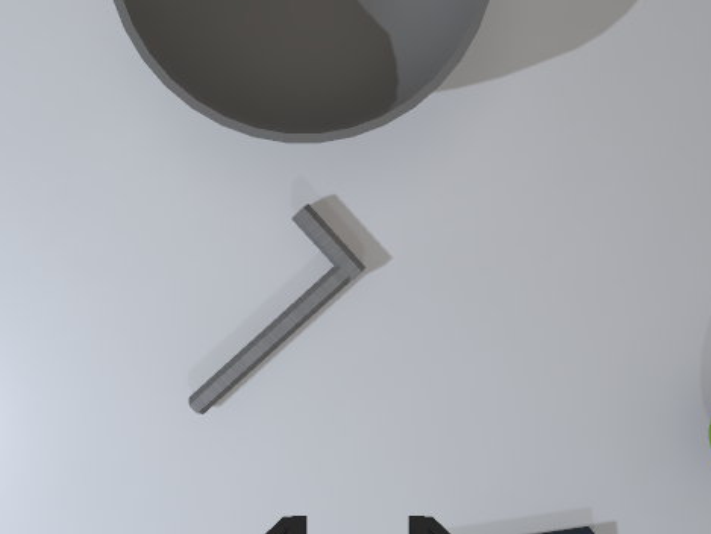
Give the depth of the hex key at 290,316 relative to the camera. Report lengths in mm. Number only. 220
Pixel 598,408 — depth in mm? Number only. 232
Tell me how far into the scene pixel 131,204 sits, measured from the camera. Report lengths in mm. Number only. 224
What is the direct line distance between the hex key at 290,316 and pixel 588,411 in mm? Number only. 130
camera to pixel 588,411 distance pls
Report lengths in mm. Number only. 232
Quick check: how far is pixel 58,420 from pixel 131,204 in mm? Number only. 94
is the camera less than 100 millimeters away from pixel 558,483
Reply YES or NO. NO
